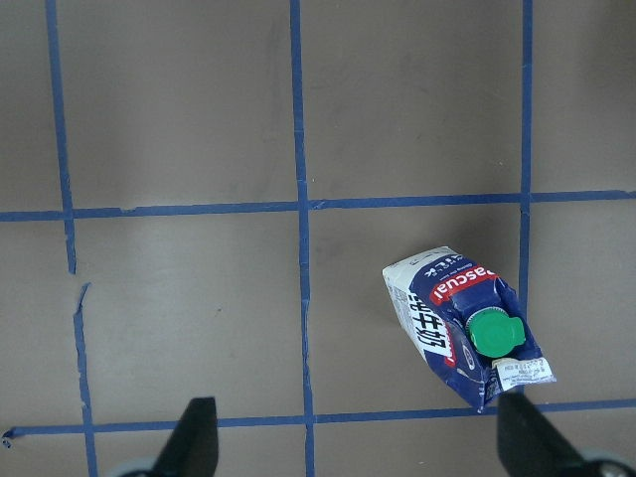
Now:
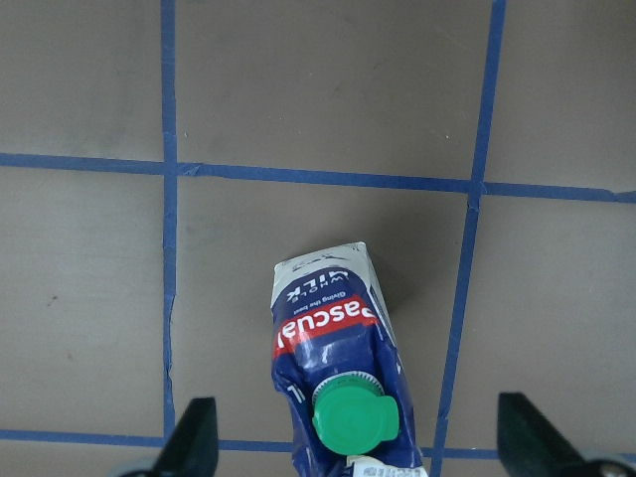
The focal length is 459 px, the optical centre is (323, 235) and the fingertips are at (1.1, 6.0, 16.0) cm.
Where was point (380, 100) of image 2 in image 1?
[450, 143]
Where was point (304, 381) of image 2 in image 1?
[460, 315]
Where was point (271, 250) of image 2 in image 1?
[379, 259]
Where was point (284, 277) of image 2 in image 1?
[406, 270]
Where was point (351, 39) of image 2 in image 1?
[426, 102]
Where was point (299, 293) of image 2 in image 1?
[435, 270]
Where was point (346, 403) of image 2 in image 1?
[490, 324]
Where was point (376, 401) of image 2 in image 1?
[508, 321]
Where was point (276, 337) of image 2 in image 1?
[433, 294]
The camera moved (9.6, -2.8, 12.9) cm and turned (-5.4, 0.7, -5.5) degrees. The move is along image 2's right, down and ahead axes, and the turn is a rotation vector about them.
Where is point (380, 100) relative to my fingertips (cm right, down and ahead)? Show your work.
Match in image 1: (450, 143)
Lens distortion: small
With the camera's turn undone = (450, 143) rotated by (5.4, -0.7, 5.5) degrees = (457, 110)
Shift in x = 457 − 380 = 77 px
Pixels from centre = 457 − 323 = 134 px
Depth = (focal length × move right − pixels from centre × move ahead) / shift = (459 × 9.6 − 134 × 12.9) / 77 = (4406.4 − 1728.6) / 77 = 2677.8 / 77 = 34.8 cm
Right of the camera = (x − centre x) × depth / focal length = (380 − 323) × 34.8 / 459 = 4.3 cm
Down from the camera = (y − centre y) × depth / focal length = (100 − 235) × 34.8 / 459 = -10.2 cm
Offset = (right, down, depth) − fingertips = (4.3, -10.2, 34.8) − (1.1, 6.0, 16.0) = (3.2, -16.2, 18.8) cm
Would closing now pinch that exact spot? no
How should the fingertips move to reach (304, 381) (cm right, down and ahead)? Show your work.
Match in image 1: (460, 315)
Lens distortion: small
With the camera's turn undone = (460, 315) rotated by (5.4, -0.7, 5.5) degrees = (446, 283)
Shift in x = 446 − 304 = 142 px
Pixels from centre = 446 − 323 = 123 px
Depth = (focal length × move right − pixels from centre × move ahead) / shift = (459 × 9.6 − 123 × 12.9) / 142 = (4406.4 − 1586.7) / 142 = 2819.7 / 142 = 19.9 cm
Right of the camera = (x − centre x) × depth / focal length = (304 − 323) × 19.9 / 459 = -0.8 cm
Down from the camera = (y − centre y) × depth / focal length = (381 − 235) × 19.9 / 459 = 6.3 cm
Offset = (right, down, depth) − fingertips = (-0.8, 6.3, 19.9) − (1.1, 6.0, 16.0) = (-1.9, 0.3, 3.9) cm
Would closing now pinch that exact spot? no
